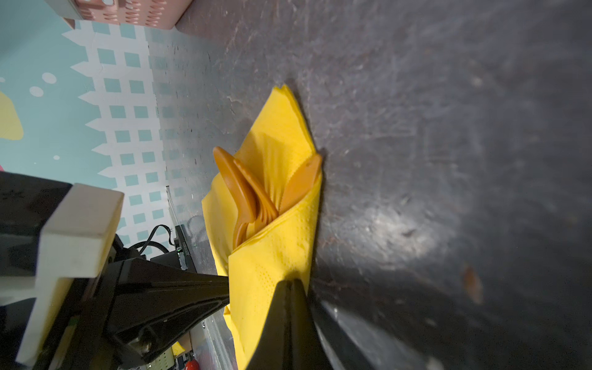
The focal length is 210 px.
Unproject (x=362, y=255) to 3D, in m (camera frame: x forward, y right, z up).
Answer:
(0.065, 0.022, -0.023)

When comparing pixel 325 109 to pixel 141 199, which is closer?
pixel 325 109

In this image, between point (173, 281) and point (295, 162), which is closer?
point (295, 162)

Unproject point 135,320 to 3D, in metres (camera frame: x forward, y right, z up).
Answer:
(0.127, -0.096, -0.083)

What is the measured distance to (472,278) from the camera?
1.67 inches

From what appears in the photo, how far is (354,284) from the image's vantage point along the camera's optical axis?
0.227ft

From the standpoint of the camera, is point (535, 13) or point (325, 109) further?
point (325, 109)

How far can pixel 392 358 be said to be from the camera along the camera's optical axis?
6.1 centimetres

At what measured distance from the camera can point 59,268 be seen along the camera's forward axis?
8.9 centimetres

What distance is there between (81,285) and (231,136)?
0.134 m

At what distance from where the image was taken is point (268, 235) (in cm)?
9.3

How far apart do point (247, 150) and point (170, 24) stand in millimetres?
189

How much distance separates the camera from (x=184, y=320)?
164mm

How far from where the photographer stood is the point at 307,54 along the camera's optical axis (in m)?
0.071

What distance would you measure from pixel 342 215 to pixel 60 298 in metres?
0.148

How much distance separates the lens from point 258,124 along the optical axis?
0.318ft

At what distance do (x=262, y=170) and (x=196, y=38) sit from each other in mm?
139

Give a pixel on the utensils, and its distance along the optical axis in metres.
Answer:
(253, 199), 0.103 metres
